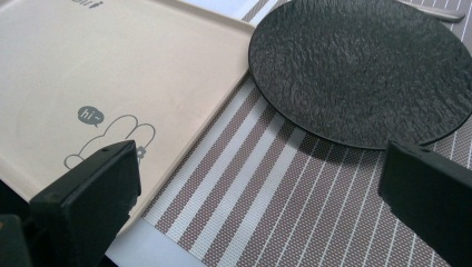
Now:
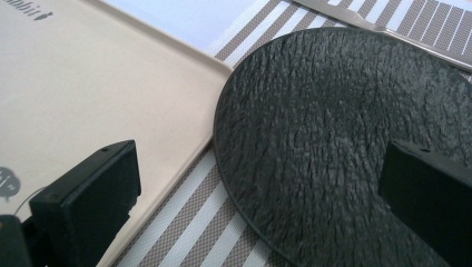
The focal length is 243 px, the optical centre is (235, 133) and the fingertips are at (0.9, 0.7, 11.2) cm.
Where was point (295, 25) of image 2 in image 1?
out of view
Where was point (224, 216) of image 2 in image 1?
[262, 124]
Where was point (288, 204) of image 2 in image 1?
[314, 106]
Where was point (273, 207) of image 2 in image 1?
[303, 111]
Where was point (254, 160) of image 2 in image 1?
[283, 79]
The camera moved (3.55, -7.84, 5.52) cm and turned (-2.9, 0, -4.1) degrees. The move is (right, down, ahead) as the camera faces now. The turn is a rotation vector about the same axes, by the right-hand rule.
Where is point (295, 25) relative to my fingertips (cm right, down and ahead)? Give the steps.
Match in image 1: out of view, so can't triangulate
Estimated depth ≈ 26.2 cm
Right of the camera = (x - centre x) × depth / focal length = (295 - 235) × 26.2 / 243 = 6.5 cm
Down from the camera = (y - centre y) × depth / focal length = (25 - 133) × 26.2 / 243 = -11.6 cm
From the fingertips = (right, down, depth) - fingertips = (6.5, -11.6, 26.2) - (0.9, 0.7, 11.2) = (5.6, -12.3, 15.0) cm
Between the fingers? no
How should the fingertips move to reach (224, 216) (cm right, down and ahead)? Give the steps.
Match in image 1: (262, 124)
Lens distortion: small
Corrected for the turn = (262, 124) rotated by (2.9, 0, 4.1) degrees = (263, 114)
Shift in y = 114 - 216 = -102 px
Pixels from centre = 114 - 133 = -19 px
Depth = (focal length × move down - pixels from centre × move ahead) / shift = (243 × (-7.84) - (-19) × 5.52) / (-102) = (-1905.12 - (-104.88)) / (-102) = -1800.24 / (-102) = 17.6 cm
Right of the camera = (x - centre x) × depth / focal length = (224 - 235) × 17.6 / 243 = -0.8 cm
Down from the camera = (y - centre y) × depth / focal length = (216 - 133) × 17.6 / 243 = 6.0 cm
From the fingertips = (right, down, depth) - fingertips = (-0.8, 6.0, 17.6) - (0.9, 0.7, 11.2) = (-1.7, 5.3, 6.4) cm
Between the fingers? no
